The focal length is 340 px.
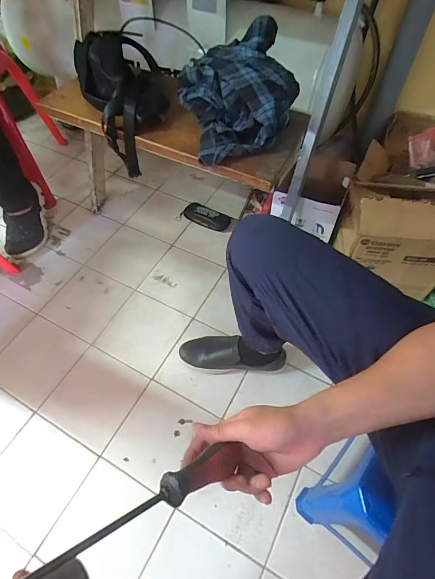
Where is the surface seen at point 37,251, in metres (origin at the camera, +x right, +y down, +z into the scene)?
(-0.557, -0.116, 1.053)

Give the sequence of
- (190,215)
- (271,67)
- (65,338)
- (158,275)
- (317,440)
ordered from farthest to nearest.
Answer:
(190,215) > (158,275) > (65,338) > (271,67) > (317,440)

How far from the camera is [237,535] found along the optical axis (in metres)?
0.673

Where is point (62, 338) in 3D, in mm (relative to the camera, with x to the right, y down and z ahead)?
(-408, 129, 894)

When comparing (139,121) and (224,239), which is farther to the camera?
(224,239)

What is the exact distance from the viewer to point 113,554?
635mm

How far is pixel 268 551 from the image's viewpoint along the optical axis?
2.151ft

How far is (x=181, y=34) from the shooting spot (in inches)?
34.55

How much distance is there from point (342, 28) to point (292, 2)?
12.66 inches

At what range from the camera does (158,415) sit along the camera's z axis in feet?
2.605

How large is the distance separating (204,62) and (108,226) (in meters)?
0.621

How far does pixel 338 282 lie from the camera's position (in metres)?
0.459

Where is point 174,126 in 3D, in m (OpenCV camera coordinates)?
(-0.093, -0.352, 0.733)

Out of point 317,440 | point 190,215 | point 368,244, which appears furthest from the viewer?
point 190,215

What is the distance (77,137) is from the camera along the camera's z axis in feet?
4.243

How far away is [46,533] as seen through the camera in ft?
2.233

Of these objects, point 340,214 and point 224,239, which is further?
point 224,239

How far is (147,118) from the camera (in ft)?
2.352

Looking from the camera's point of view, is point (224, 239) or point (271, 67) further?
point (224, 239)

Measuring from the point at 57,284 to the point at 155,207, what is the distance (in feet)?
1.346

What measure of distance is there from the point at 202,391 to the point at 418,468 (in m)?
0.510

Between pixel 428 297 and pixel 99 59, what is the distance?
0.959 m

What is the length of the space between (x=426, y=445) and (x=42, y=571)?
0.409 m
